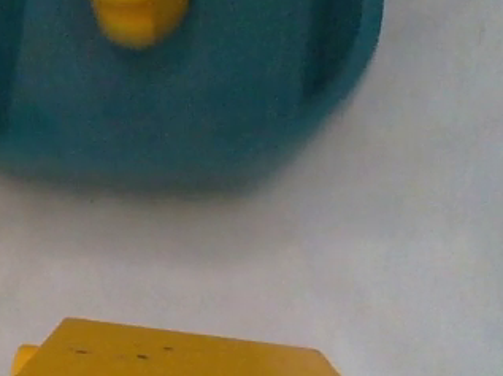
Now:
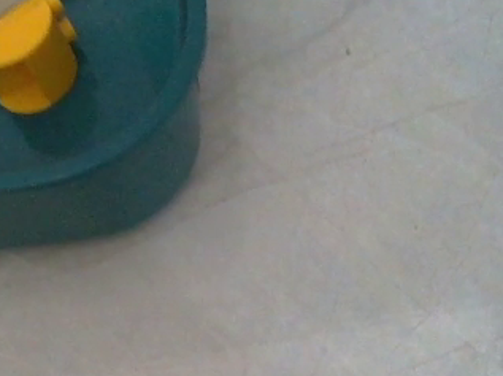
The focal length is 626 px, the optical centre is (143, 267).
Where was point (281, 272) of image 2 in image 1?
[380, 258]
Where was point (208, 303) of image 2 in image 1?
[304, 279]
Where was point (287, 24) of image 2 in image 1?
out of view
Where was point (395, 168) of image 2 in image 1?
out of view
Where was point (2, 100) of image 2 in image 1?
[103, 25]
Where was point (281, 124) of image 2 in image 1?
[401, 101]
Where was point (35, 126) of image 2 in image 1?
[139, 56]
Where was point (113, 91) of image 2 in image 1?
[227, 30]
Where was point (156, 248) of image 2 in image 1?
[257, 213]
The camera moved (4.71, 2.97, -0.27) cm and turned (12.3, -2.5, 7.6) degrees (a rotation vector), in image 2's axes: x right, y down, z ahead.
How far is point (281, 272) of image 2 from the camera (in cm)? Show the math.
Match in image 1: (380, 258)
Lens distortion: small
Without the rotation = (380, 258) rotated by (-12.3, 2.5, -7.6) degrees = (421, 360)
Parallax in x = 421 - 281 = 140 px
Pixels from centre = 421 - 143 = 278 px
Depth = (focal length * move right - pixels from centre * move ahead) / parallax = (626 * 4.71 - 278 * (-0.27)) / 140 = (2948.46 - (-75.06)) / 140 = 3023.52 / 140 = 21.6 cm
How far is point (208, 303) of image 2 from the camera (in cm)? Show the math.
Match in image 1: (304, 279)
Lens distortion: small
Without the rotation = (304, 279) rotated by (-12.3, 2.5, -7.6) degrees = (347, 392)
Parallax in x = 347 - 208 = 139 px
Pixels from centre = 347 - 143 = 204 px
Depth = (focal length * move right - pixels from centre * move ahead) / parallax = (626 * 4.71 - 204 * (-0.27)) / 139 = (2948.46 - (-55.08)) / 139 = 3003.54 / 139 = 21.6 cm
